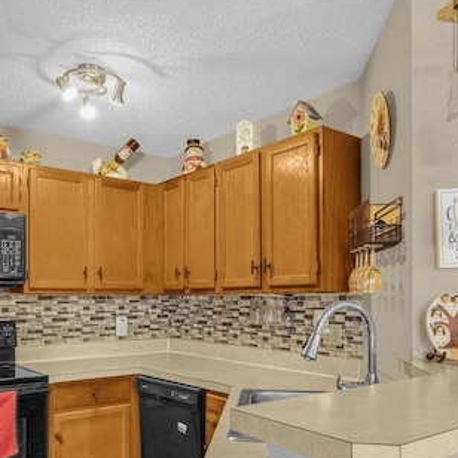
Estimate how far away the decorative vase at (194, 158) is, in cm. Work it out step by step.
Endpoints: (197, 138), (190, 172)
Actual span: about 23.6 cm
Span in the image = sqrt((197 - 190)^2 + (172 - 138)^2) = 35 px
Focal length: about 480 px
Depth = focal length * actual span / span in the image = 480 * 23.6 / 35 = 323.7 cm
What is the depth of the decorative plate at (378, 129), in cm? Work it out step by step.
Endpoints: (380, 90), (380, 169)
Actual span: about 32.9 cm
Span in the image = 169 - 90 = 79 px
Depth = focal length * actual span / span in the image = 480 * 32.9 / 79 = 199.9 cm
